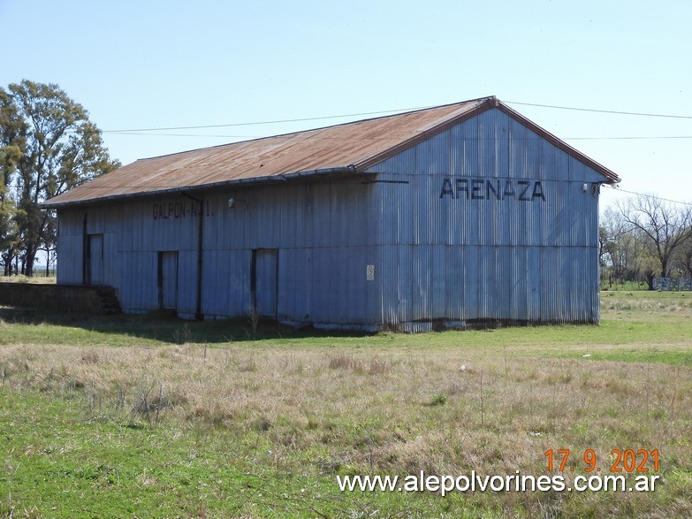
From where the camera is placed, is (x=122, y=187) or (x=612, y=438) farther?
(x=122, y=187)

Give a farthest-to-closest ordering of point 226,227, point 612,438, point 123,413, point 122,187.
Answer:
point 122,187 → point 226,227 → point 123,413 → point 612,438

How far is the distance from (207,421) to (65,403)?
254 centimetres

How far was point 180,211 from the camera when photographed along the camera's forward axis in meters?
35.8

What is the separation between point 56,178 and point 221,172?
144 ft

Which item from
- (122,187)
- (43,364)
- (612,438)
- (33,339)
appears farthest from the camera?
(122,187)

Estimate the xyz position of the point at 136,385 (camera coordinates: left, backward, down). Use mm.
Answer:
(3522, -14805, 2125)

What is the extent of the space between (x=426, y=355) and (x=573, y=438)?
1016 cm

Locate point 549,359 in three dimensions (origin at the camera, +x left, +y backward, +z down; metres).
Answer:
(-4.29, -18.56, 2.11)

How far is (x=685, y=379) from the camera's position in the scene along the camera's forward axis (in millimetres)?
14570

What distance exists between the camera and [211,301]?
34.0 m

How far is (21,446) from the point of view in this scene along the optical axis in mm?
10188

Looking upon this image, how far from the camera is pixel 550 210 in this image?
31.8m

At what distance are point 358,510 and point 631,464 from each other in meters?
2.96

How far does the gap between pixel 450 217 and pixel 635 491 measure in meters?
21.6

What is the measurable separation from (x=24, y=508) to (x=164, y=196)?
29.2 m

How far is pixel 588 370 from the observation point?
52.2ft

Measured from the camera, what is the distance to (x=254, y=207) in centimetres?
3209

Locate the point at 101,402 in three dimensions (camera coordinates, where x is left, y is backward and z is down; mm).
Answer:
(3669, -13195, 2146)

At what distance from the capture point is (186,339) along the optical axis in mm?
25922

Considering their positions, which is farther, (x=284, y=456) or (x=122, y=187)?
(x=122, y=187)

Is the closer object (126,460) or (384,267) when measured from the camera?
(126,460)

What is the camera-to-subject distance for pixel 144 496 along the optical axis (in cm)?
846
